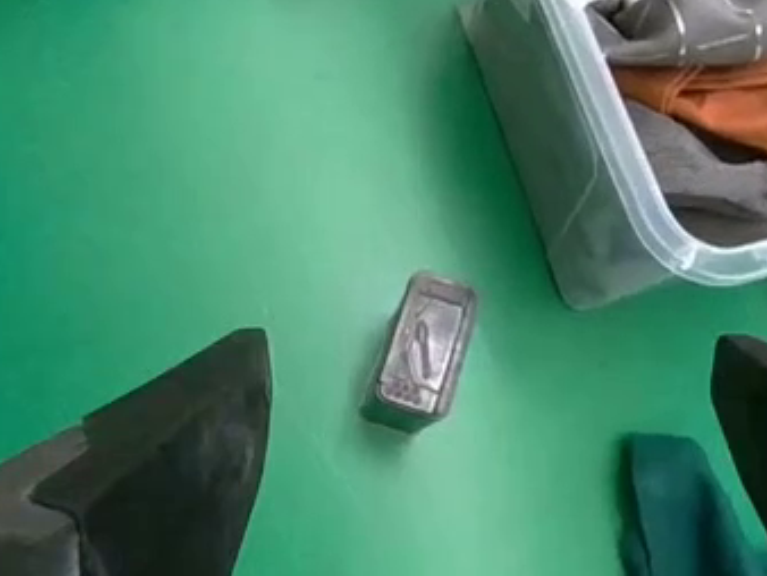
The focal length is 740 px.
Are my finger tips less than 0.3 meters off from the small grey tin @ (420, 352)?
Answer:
yes
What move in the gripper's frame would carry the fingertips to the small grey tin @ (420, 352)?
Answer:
0.014 meters to the left, then 0.093 meters down, then 0.167 meters forward
